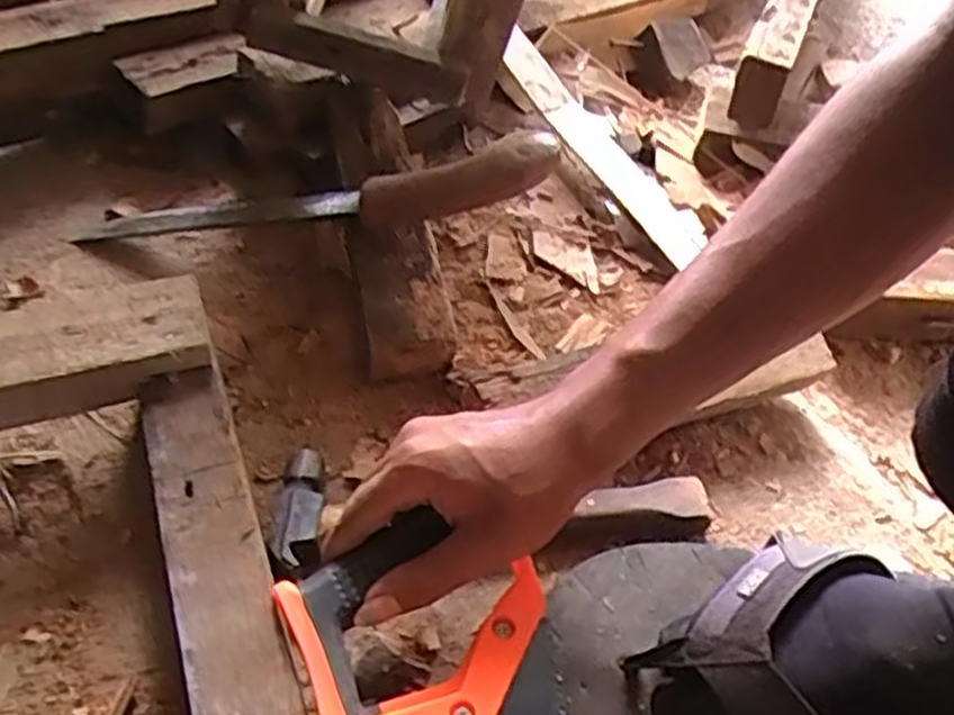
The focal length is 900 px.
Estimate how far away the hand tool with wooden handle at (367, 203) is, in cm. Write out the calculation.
Edge pixels: (69, 241), (554, 138)
Actual size ≈ 35.7 cm
Apparent size = √((554 − 69)² + (241 − 138)²) = 496 px
Depth = focal length × actual size / apparent size = 900 × 35.7 / 496 = 64.8 cm
